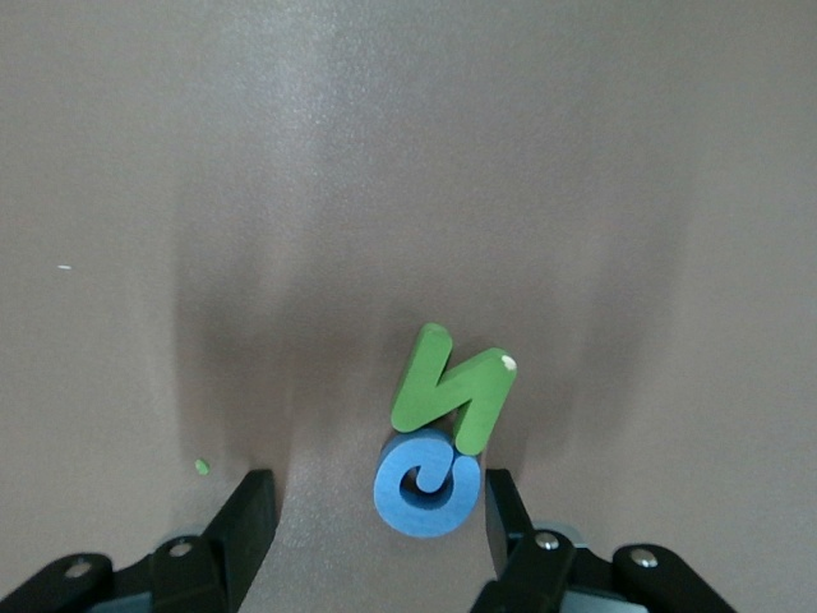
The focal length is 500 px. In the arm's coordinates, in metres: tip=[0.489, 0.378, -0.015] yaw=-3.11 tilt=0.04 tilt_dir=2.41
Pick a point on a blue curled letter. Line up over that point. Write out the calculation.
Blue curled letter: pixel (428, 492)
Going straight down, the gripper lands at: (378, 488)
Offset right in the image ≈ 0.015 m
Offset up in the image ≈ 0.006 m
Image right, in the arm's axes = (cos(yaw), sin(yaw)) = (cos(-3.11), sin(-3.11)) = (-1.000, -0.032)
Image up, in the arm's axes = (-sin(yaw), cos(yaw)) = (0.032, -1.000)
Move = offset right × image right + offset up × image up = 0.015 × (-1.000, -0.032) + 0.006 × (0.032, -1.000) = (-0.015, -0.006) m
New position = tip + move = (0.489, 0.378) + (-0.015, -0.006) = (0.474, 0.372) m
Length of the move = √((-0.015)² + (-0.006)²) = 0.016 m
Already lined up (within 0.02 m)? 0.016 < 0.02, so yes
